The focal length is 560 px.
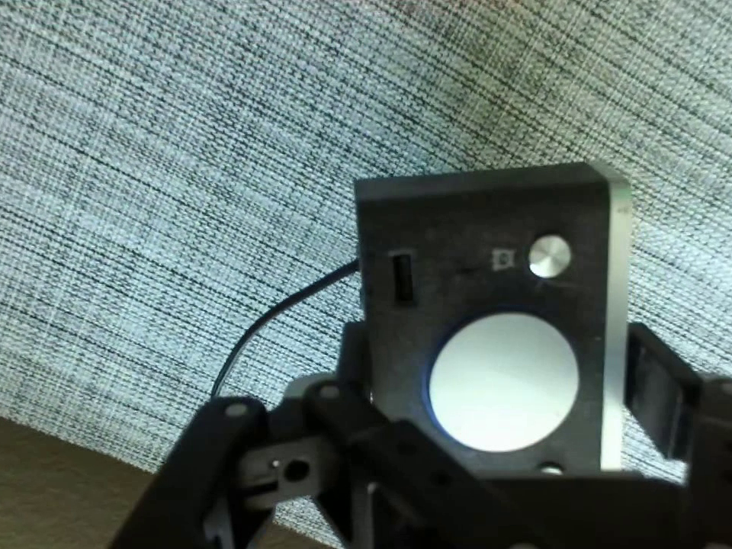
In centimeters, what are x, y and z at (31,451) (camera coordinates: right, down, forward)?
(-15.5, 8.3, 26.7)

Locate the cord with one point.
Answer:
(274, 312)

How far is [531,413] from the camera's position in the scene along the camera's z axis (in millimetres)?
142

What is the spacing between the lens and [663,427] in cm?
13.0

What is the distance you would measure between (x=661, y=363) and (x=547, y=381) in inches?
1.06

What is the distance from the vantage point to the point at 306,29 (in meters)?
0.210

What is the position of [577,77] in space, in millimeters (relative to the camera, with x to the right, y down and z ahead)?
(81, -76, 212)

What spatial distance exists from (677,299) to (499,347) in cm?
14.4

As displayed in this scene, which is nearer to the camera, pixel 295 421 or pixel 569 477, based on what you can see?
pixel 569 477

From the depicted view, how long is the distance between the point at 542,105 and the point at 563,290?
0.107m

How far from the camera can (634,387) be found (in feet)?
0.476

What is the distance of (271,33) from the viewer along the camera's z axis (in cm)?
21.0

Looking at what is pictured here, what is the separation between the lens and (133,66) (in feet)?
0.705

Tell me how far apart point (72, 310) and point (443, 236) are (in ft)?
0.594

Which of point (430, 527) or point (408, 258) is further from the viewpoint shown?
point (408, 258)

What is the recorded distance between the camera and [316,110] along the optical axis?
21.7 cm

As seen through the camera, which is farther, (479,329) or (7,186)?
(7,186)

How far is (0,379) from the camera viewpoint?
0.827 ft
